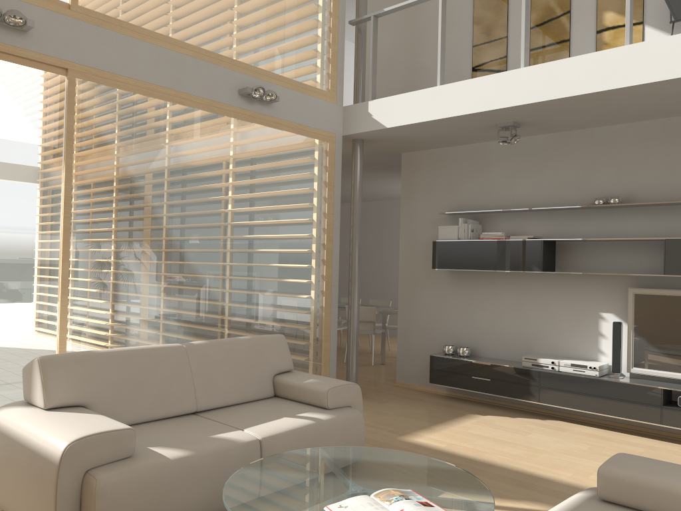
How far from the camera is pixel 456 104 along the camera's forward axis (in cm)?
516

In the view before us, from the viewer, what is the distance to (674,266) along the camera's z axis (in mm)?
4698

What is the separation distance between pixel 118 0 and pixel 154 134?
963mm

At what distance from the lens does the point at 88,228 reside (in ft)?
13.4

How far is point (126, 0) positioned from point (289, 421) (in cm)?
320

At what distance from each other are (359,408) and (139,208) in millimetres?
2171

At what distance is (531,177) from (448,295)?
152 cm

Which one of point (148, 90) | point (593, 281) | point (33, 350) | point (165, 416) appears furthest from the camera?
point (593, 281)

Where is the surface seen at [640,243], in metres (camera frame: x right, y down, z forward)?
(2.61, -0.10, 5.15)

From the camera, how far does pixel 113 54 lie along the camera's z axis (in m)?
4.22

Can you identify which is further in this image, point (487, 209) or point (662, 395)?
point (487, 209)

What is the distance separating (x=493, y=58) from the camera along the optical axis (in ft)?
20.1

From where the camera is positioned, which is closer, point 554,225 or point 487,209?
point 554,225

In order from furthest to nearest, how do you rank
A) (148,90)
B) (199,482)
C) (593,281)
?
(593,281) → (148,90) → (199,482)

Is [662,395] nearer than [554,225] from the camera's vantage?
Yes

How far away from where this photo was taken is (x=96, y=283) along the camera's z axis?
4.14 meters

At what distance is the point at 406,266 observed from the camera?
268 inches

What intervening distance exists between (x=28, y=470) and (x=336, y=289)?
3608mm

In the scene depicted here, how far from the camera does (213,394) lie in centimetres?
376

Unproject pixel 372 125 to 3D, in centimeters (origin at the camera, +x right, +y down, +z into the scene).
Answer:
(32, -127, 578)

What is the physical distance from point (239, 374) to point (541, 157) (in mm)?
3660

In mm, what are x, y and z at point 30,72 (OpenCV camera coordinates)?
(-2015, -1186, 3831)

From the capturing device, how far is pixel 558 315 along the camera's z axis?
561cm
